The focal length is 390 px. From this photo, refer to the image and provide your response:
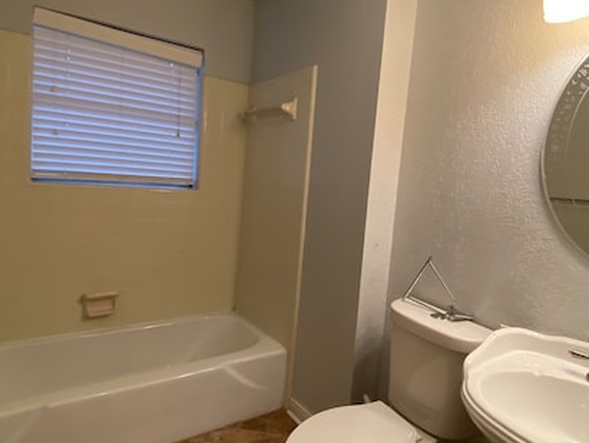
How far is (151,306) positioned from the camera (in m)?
2.39

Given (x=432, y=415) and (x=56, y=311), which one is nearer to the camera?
(x=432, y=415)

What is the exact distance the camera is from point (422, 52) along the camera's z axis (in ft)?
5.08

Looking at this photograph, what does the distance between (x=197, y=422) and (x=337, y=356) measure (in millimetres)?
747

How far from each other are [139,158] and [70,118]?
376 millimetres

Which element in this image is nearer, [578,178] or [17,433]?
[578,178]

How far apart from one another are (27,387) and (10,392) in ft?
0.22

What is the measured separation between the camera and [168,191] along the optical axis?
7.72 ft

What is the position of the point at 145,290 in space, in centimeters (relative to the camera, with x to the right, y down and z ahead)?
(-86, 40, 236)

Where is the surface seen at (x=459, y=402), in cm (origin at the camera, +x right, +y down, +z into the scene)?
(54, 59, 124)

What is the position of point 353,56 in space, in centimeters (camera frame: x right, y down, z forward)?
(26, -72, 166)

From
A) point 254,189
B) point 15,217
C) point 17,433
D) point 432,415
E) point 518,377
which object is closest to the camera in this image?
point 518,377

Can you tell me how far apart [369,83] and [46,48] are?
1596 mm

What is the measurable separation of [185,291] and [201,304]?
14cm

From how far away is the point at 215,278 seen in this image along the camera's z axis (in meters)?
2.58

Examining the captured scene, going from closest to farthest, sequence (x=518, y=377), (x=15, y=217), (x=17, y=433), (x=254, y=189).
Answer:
(x=518, y=377)
(x=17, y=433)
(x=15, y=217)
(x=254, y=189)

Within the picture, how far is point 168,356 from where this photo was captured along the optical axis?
2.41m

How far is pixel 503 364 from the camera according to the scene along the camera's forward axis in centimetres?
106

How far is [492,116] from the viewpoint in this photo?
1304 mm

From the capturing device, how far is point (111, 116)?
2.19 m

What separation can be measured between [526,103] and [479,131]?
18cm

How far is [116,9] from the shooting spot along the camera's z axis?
209 cm
